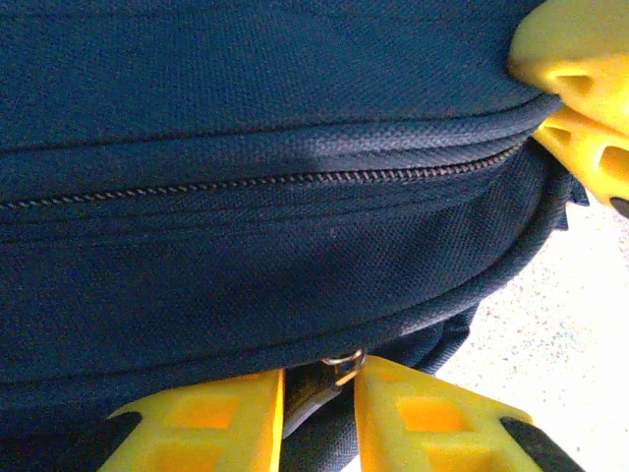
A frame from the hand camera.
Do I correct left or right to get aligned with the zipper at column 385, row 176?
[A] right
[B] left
[A] right

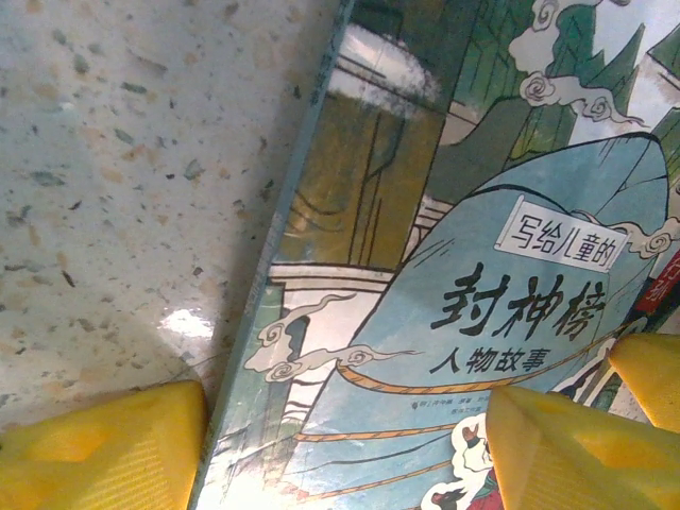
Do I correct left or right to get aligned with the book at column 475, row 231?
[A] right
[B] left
[A] right

